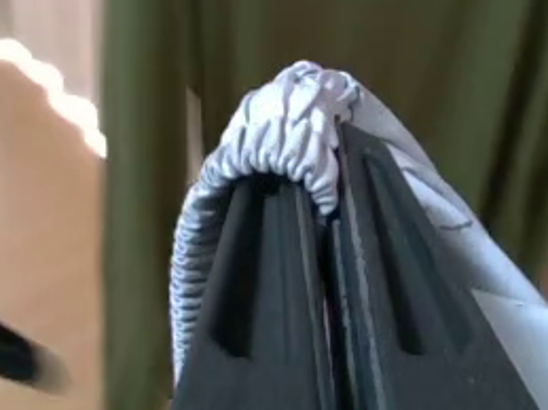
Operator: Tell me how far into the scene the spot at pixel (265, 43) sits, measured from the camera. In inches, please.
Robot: The spot at pixel (265, 43) sits about 20.2 in away.
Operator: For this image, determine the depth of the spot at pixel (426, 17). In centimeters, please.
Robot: Around 55.4 cm.
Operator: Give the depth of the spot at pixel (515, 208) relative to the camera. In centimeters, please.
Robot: About 77.1 cm.
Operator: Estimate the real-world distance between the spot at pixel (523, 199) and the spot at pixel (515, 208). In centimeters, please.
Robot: roughly 1.3 cm
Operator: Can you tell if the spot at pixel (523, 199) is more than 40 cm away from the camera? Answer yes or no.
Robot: Yes
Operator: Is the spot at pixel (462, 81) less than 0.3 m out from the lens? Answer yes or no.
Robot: No
